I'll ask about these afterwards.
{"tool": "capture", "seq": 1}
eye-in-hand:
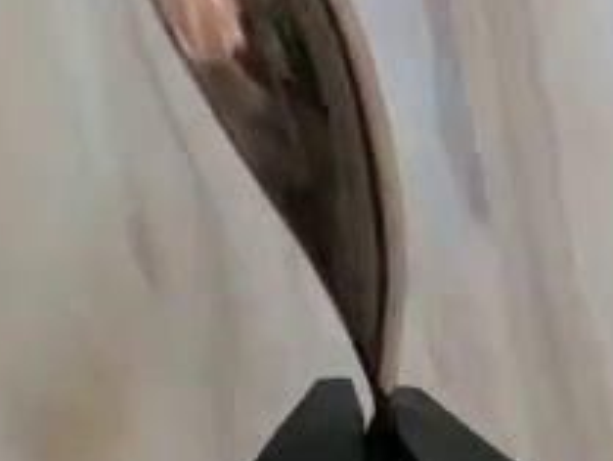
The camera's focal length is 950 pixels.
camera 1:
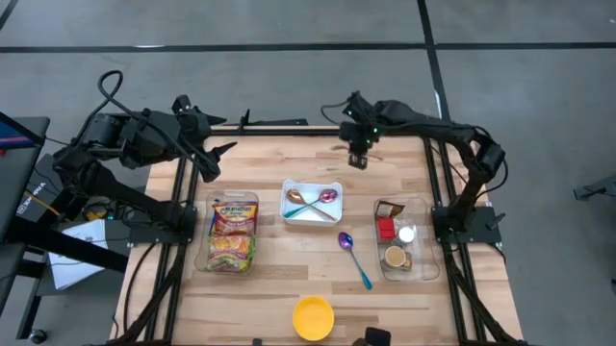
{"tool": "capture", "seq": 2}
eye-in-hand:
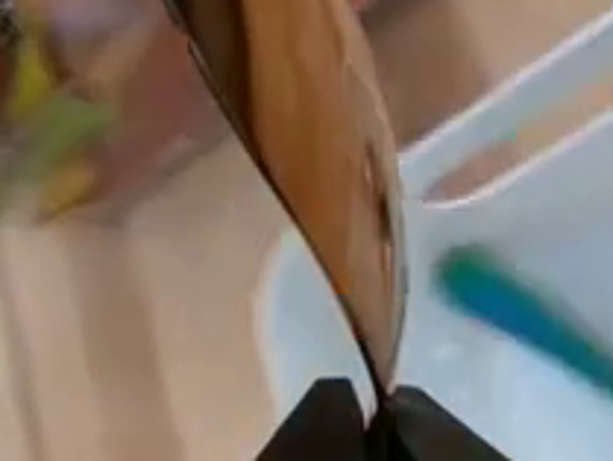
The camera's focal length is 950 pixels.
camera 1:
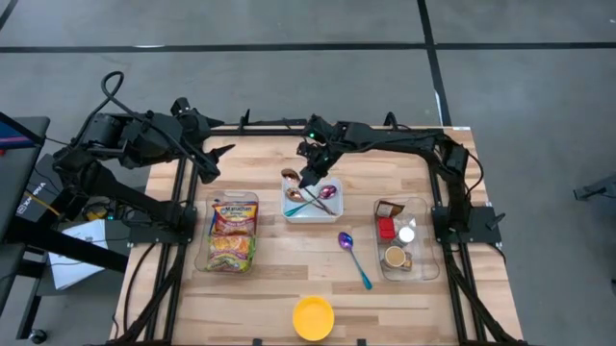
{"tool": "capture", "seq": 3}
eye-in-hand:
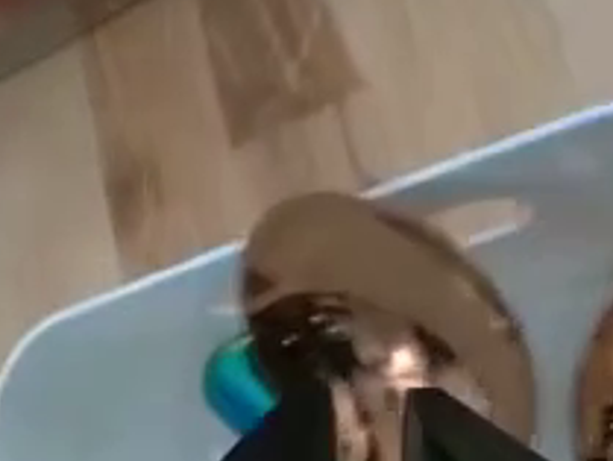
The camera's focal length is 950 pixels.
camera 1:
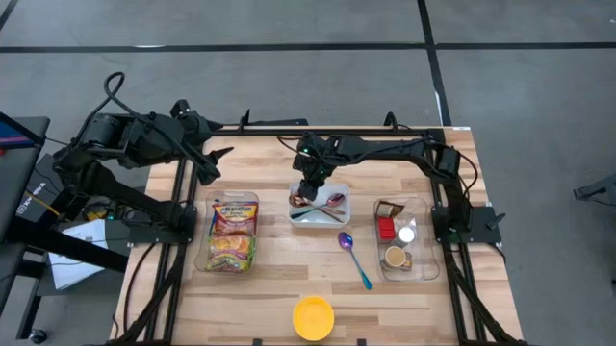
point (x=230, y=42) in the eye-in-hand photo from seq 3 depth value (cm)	25.4
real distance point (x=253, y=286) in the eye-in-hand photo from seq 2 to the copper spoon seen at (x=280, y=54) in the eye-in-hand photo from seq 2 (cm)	24.4
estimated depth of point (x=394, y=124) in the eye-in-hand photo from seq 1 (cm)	24.1
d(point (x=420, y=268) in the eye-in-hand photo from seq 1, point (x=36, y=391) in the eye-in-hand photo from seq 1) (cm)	10.1
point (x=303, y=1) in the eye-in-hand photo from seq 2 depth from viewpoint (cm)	9.5
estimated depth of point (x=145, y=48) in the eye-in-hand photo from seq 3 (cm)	26.9
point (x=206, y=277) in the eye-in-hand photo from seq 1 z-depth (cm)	23.9
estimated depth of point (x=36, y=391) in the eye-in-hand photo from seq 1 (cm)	23.6
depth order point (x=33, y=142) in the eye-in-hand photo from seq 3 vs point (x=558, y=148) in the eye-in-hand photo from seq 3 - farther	point (x=33, y=142) in the eye-in-hand photo from seq 3
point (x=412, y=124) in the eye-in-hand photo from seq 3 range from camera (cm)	22.3
